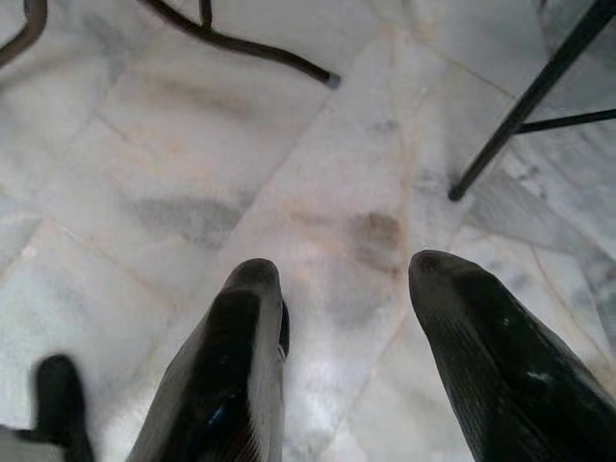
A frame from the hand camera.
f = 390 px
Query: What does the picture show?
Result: Two black gripper fingers point over a pale marble-like tiled floor, with dark thin metal legs near the top.
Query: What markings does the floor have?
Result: It has grey and brownish veins and blotches, like marble.
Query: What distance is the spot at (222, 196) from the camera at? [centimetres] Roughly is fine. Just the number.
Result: 66
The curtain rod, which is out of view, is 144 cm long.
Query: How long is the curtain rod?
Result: The curtain rod is 144 cm long.
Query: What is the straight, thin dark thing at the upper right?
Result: It looks like a metal furniture leg.
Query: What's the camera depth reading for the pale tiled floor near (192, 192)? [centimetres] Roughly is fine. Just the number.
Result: 66
